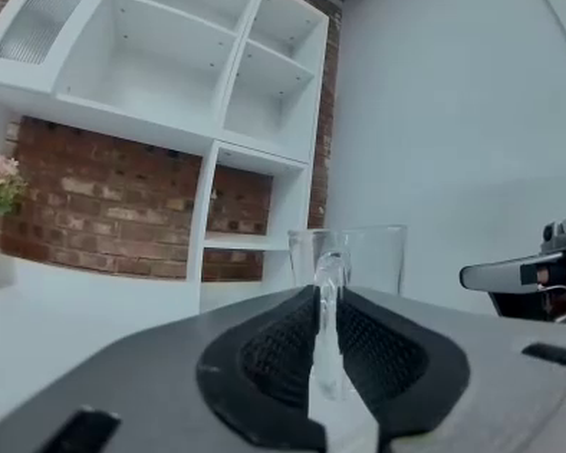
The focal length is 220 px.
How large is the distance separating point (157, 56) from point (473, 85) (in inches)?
43.41

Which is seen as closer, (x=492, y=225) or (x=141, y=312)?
(x=492, y=225)

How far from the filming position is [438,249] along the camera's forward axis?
0.584m

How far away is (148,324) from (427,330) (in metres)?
0.853

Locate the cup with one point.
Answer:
(349, 258)

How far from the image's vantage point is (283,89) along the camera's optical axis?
0.753 m

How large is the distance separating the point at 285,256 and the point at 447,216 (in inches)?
21.00

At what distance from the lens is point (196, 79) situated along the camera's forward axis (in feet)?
2.196

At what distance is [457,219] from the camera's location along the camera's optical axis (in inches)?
20.74

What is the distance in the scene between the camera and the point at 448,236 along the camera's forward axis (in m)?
0.553

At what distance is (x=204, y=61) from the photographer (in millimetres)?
617

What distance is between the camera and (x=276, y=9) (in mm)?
605

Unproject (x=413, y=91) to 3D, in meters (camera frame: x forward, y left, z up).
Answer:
(0.634, -0.498, 0.514)

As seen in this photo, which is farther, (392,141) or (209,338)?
(392,141)

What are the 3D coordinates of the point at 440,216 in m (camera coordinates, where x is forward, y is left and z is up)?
(0.578, -0.492, 0.014)

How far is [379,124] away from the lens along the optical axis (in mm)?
787

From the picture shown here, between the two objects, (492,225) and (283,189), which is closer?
(492,225)

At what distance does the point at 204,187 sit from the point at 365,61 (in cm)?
101.8
